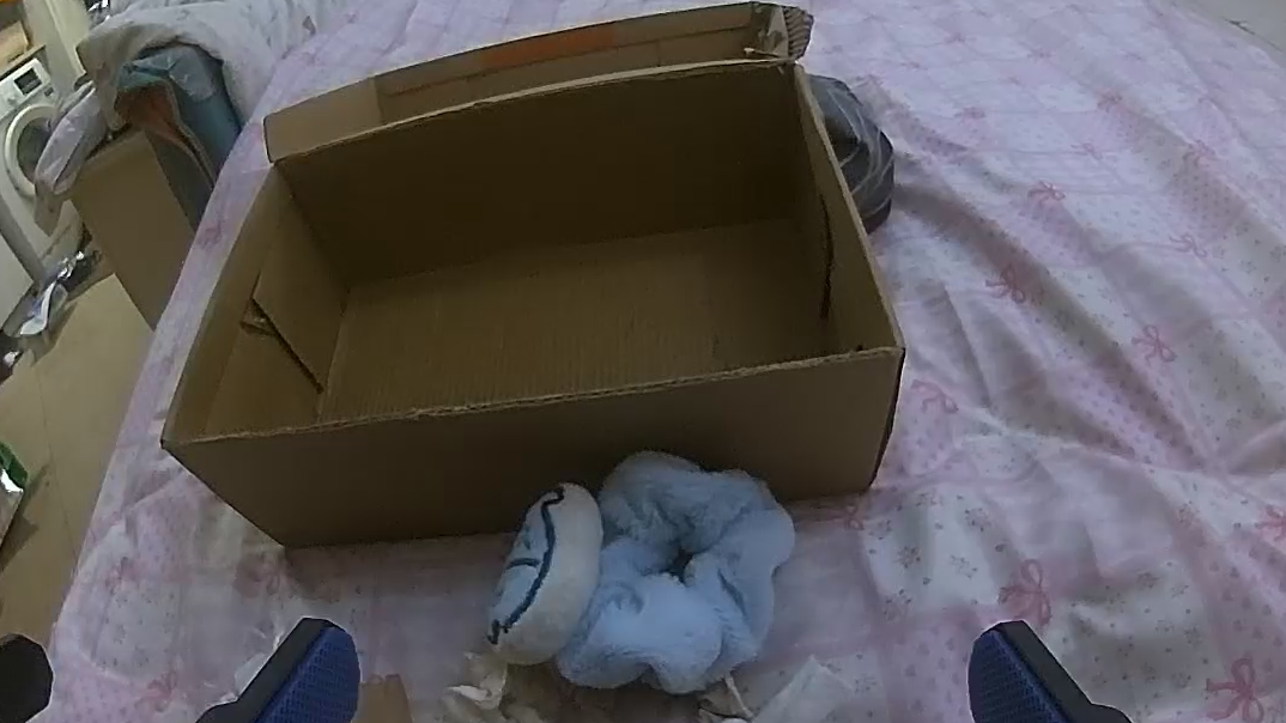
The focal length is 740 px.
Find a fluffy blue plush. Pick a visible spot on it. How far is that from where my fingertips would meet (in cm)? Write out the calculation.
Where the fingertips would meet: at (674, 622), depth ≈ 12.9 cm
Fluffy blue plush: at (697, 542), depth ≈ 24.4 cm
Ahead = object depth − fingertip depth = 24.4 − 12.9 = 11.5 cm
Right of the fingertips ≈ 0.9 cm
Down from the fingertips ≈ 0.5 cm
Straight-line distance = √(ahead² + right² + down²) = √(11.5² + 0.9² + 0.5²) = 11.5 cm
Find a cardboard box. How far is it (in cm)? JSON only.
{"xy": [510, 267], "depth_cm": 40.5}
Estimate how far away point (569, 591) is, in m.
0.217
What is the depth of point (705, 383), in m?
0.225
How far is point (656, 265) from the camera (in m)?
0.391
